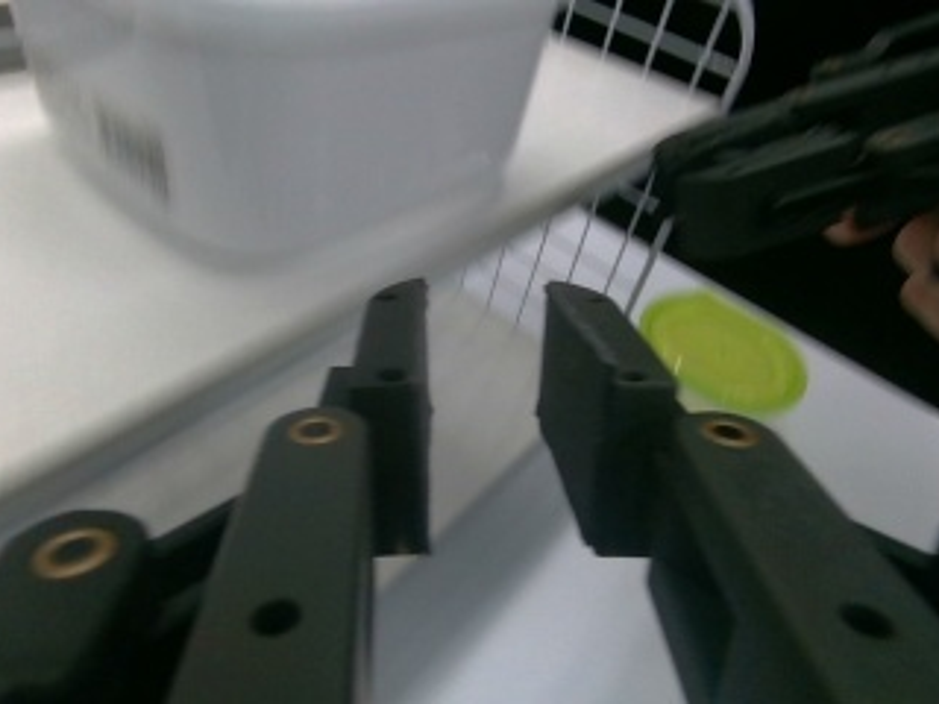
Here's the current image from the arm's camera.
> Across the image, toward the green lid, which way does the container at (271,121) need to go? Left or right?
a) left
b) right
b
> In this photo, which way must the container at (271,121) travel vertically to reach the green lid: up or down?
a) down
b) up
a
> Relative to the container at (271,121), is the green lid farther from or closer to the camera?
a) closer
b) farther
b
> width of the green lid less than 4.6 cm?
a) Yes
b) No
b
